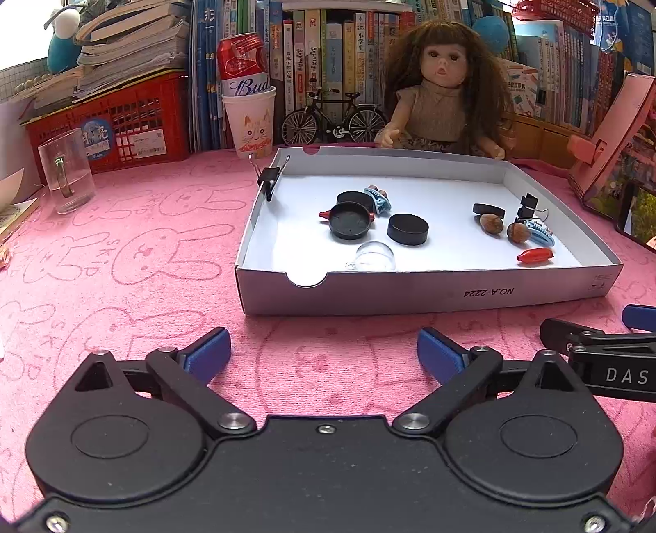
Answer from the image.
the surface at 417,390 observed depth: 0.137 m.
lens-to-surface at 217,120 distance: 0.431 m.
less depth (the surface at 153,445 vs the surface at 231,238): The surface at 153,445.
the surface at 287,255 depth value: 0.220 m.
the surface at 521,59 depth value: 0.411 m.
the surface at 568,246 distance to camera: 0.239 m.
